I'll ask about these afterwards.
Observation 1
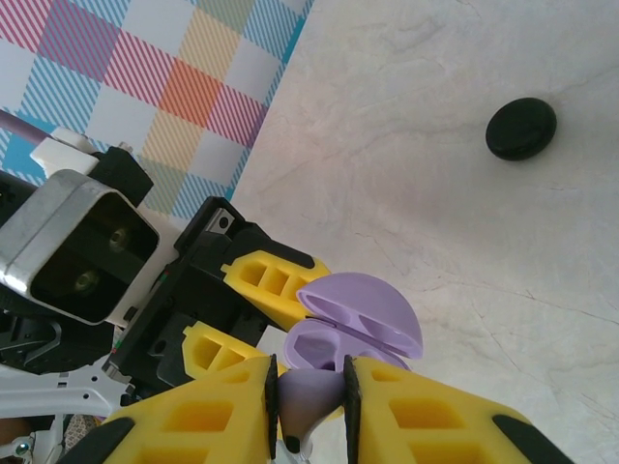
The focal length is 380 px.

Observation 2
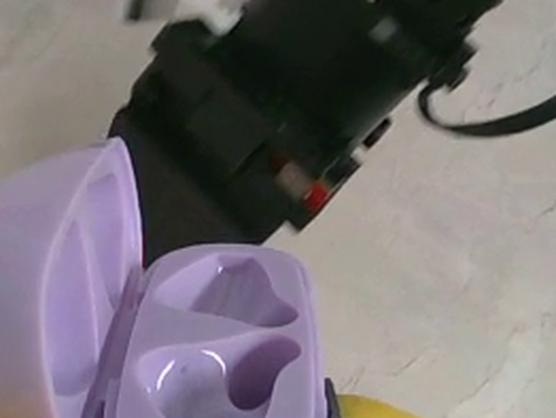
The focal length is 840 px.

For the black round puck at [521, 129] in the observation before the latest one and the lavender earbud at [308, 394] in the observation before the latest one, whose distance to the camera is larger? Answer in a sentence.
When the black round puck at [521, 129] in the observation before the latest one and the lavender earbud at [308, 394] in the observation before the latest one are compared by camera distance, the farther is the black round puck.
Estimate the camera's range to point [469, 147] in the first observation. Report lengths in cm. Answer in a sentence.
Point [469, 147] in the first observation is at a depth of 33.6 centimeters.
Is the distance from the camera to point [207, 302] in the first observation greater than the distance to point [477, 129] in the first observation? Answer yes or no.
no
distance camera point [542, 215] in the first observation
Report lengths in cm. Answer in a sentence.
Point [542, 215] in the first observation appears at a camera distance of 27.4 centimeters.
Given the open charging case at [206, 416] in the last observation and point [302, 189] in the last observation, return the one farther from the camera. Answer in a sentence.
Seen from the camera, of the open charging case at [206, 416] in the last observation and point [302, 189] in the last observation the further one is point [302, 189] in the last observation.
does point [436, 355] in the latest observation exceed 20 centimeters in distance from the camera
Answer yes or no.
yes
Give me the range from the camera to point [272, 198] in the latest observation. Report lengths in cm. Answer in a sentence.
Point [272, 198] in the latest observation has a depth from the camera of 24.0 centimeters.
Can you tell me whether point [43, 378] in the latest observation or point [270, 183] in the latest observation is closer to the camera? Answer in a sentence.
Point [43, 378] in the latest observation and point [270, 183] in the latest observation differ in depth, and the closer of them is point [43, 378] in the latest observation.
